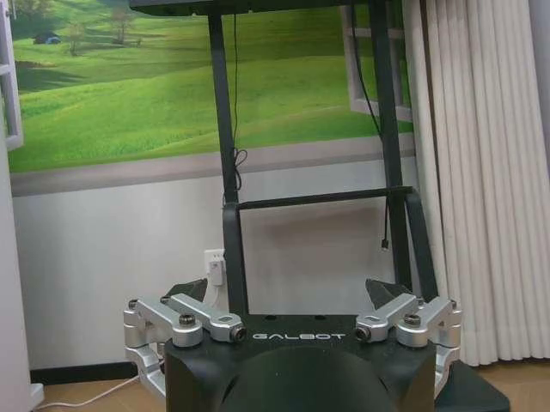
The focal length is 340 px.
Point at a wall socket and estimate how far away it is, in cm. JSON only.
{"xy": [215, 262], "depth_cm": 116.8}
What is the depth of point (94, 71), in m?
1.19
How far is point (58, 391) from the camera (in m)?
1.15
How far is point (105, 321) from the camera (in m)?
1.21
